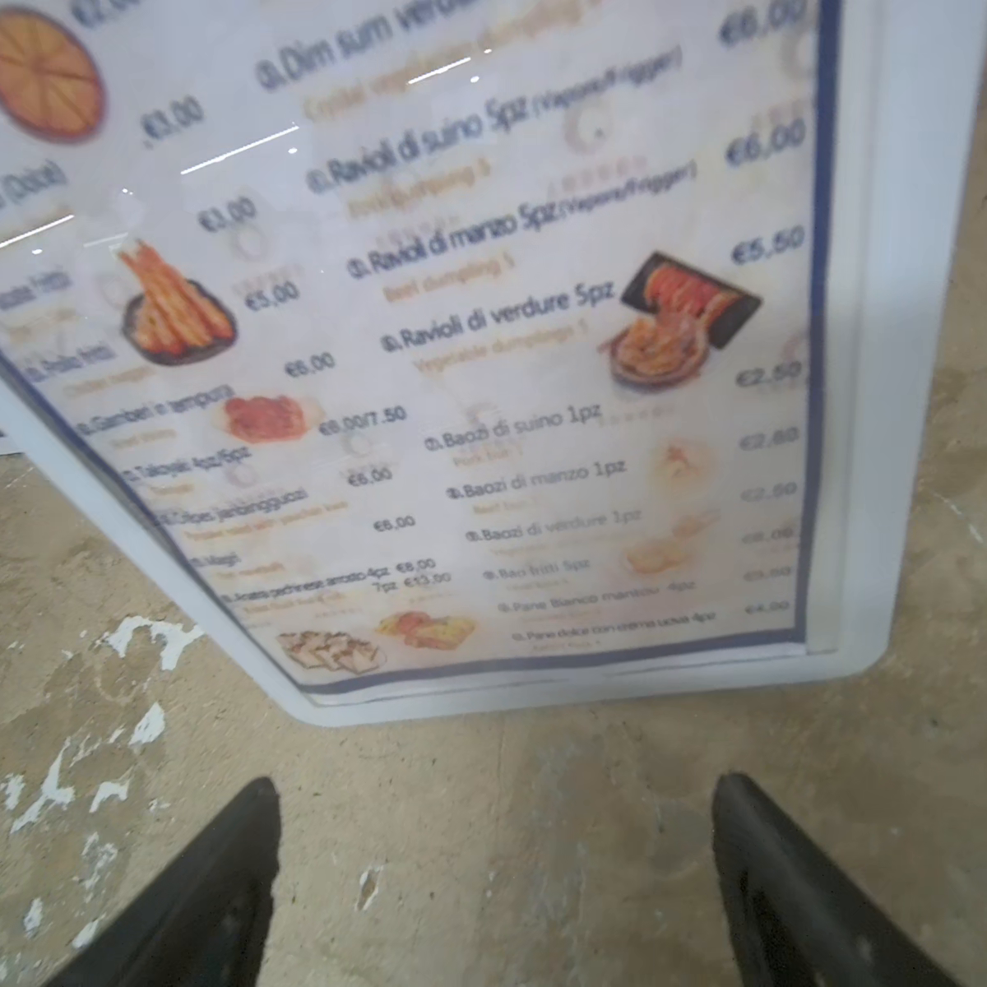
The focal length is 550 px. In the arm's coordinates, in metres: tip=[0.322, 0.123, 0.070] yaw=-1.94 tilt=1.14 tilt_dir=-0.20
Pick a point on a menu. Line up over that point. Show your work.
Menu: at (395, 269)
Where the gripper would land: (576, 853)
Error right in the picture: about 0.003 m
Error up in the picture: about 0.060 m
Picture right, in the arm's axes = (cos(yaw), sin(yaw)) = (cos(-1.94), sin(-1.94)) = (-0.361, -0.933)
Picture up, in the arm's axes = (-sin(yaw), cos(yaw)) = (0.933, -0.361)
Move = error right * picture right + error up * picture up = 0.003 * (-0.361, -0.933) + 0.060 * (0.933, -0.361) = (0.055, -0.024) m
Goal = tip + move = (0.322, 0.123) + (0.055, -0.024) = (0.377, 0.099) m
Length of the move = sqrt(0.055^2 + (-0.024)^2) = 0.060 m
Lined up before moving (within 0.02 m)? 0.060 >= 0.02, so no
